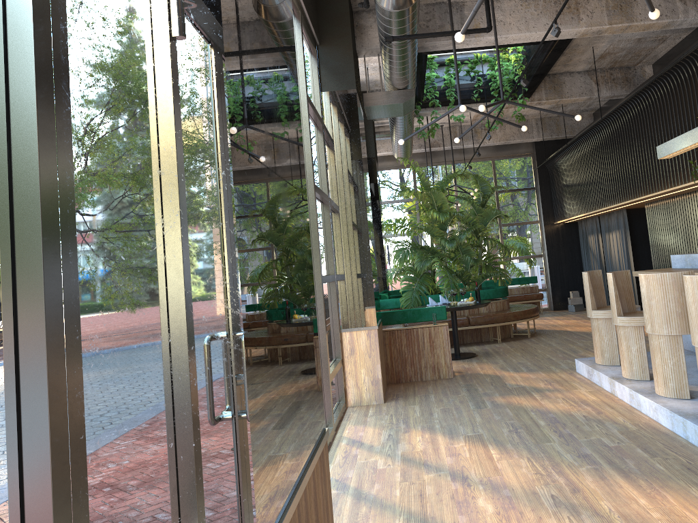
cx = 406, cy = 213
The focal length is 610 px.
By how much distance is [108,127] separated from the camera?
133 cm

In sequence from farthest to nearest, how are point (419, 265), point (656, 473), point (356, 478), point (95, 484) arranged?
1. point (419, 265)
2. point (356, 478)
3. point (656, 473)
4. point (95, 484)

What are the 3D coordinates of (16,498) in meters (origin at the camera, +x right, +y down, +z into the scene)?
(-0.76, 0.56, 1.18)

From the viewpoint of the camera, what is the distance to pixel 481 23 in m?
7.23

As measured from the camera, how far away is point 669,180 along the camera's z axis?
8.09 metres

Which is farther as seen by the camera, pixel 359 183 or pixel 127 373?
pixel 359 183

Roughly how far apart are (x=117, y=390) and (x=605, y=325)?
5685mm

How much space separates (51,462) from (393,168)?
13508mm

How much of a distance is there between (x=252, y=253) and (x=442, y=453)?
3.38 m

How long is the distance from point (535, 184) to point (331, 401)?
410 inches

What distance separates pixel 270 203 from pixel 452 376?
587cm

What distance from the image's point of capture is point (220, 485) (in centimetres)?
126

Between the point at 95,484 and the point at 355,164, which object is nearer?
the point at 95,484

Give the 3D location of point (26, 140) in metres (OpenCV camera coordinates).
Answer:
(-0.79, -0.15, 1.26)

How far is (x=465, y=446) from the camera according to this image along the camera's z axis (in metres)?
4.45

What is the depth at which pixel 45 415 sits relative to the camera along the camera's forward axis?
121 centimetres

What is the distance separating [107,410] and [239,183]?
1.81 feet

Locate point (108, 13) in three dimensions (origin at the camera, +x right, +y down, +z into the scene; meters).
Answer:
(-0.67, -0.45, 1.35)

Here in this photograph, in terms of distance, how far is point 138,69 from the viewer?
4.40 ft

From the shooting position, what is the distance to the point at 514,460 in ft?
13.3

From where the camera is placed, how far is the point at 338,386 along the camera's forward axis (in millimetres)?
6074

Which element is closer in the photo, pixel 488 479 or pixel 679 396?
pixel 488 479

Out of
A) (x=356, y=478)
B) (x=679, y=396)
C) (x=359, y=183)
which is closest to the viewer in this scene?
(x=356, y=478)
